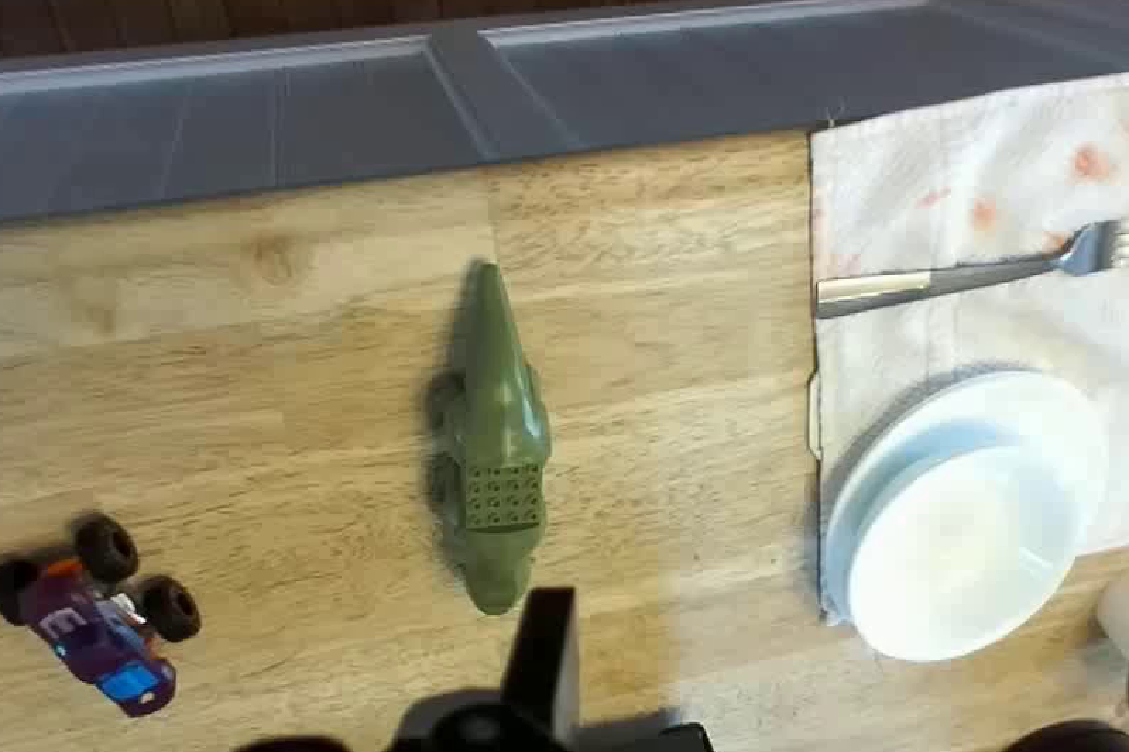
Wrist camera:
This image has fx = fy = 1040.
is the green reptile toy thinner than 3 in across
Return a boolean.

True

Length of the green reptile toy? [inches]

6.1

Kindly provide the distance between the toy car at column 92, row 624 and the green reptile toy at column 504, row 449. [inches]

7.5

